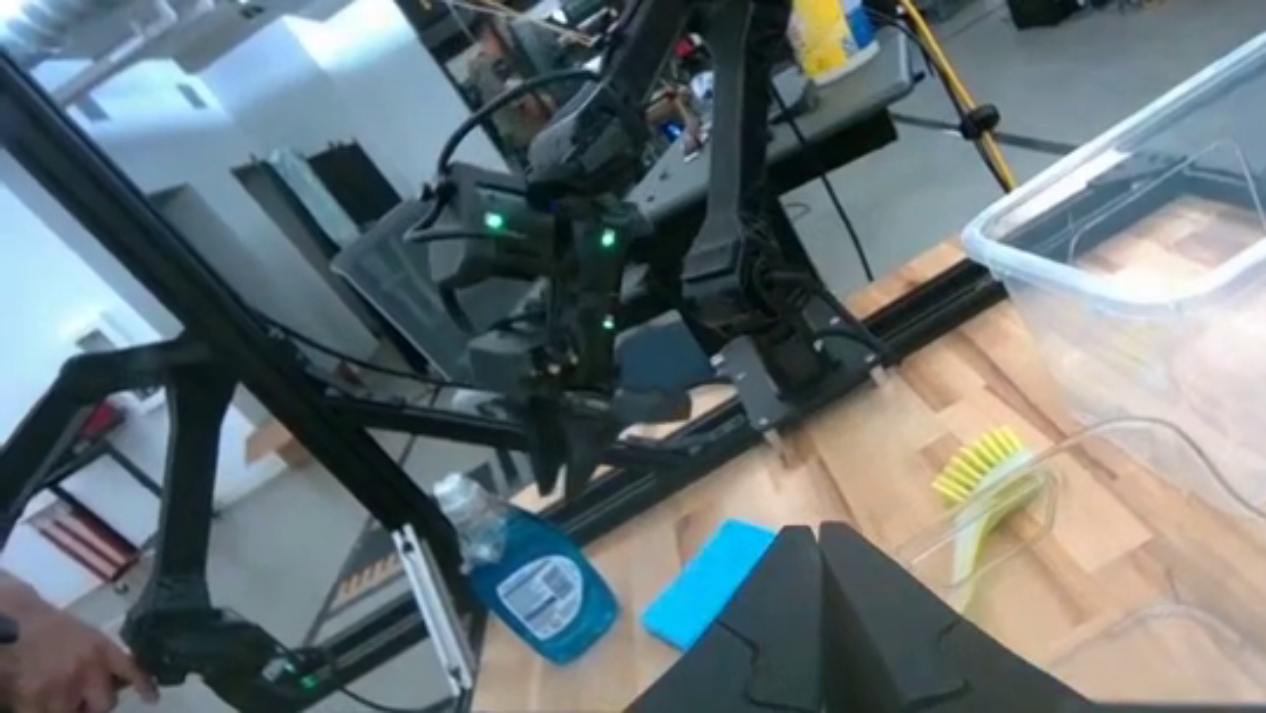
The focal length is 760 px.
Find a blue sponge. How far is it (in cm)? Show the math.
Location: (695, 596)
Endpoints: (659, 637), (759, 527)
Size in pixels = sqrt((759 - 659)**2 + (637 - 527)**2) = 149 px
True size ~ 10.5 cm
Depth = focal length * true size / size in pixels = 760 * 10.5 / 149 = 53.6 cm
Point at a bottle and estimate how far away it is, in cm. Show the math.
Location: (533, 578)
Endpoints: (438, 483), (597, 642)
Size in pixels = sqrt((597 - 438)**2 + (642 - 483)**2) = 225 px
True size ~ 16.8 cm
Depth = focal length * true size / size in pixels = 760 * 16.8 / 225 = 56.7 cm
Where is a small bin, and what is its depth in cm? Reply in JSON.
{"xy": [1243, 259], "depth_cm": 30.4}
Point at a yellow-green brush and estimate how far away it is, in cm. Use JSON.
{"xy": [988, 496], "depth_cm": 45.4}
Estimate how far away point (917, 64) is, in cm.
121.2
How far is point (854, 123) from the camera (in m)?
0.89
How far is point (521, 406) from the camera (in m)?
0.54
